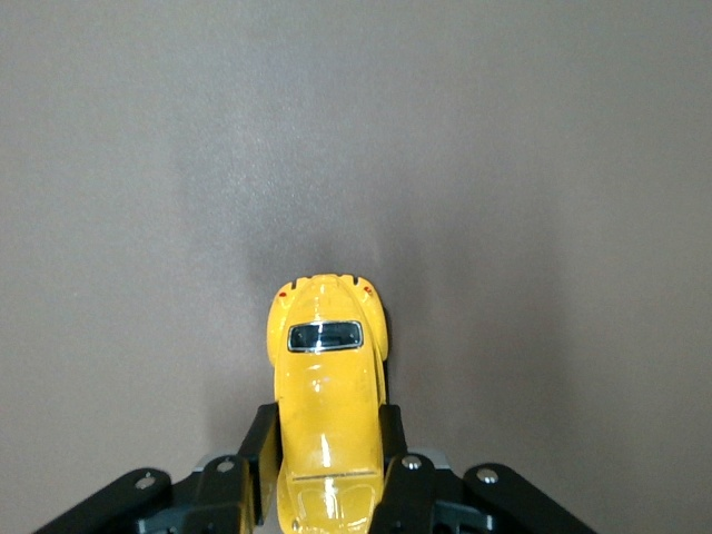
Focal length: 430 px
Q: From the camera's point of view, which is nearer: the surface at 283,448 or the surface at 579,181?
A: The surface at 283,448
Q: Depth check: which is nearer the camera, the surface at 502,471 or the surface at 536,300?
A: The surface at 502,471
Q: Distance between the surface at 502,471 and the surface at 536,300 please
A: 94 mm
Q: How far is the surface at 408,187 from where the picture was taken?
A: 182 mm
Q: Report the depth value at the surface at 540,328.
A: 185 mm
Q: Is the surface at 629,399 less than 430 mm from the camera?
A: Yes
Q: Taking depth into account, what's the distance between the surface at 629,399 and the surface at 283,448?
A: 151 mm
Q: Estimate, in the real 3D scene, the distance from the surface at 579,181 to the surface at 408,187.
A: 74 mm
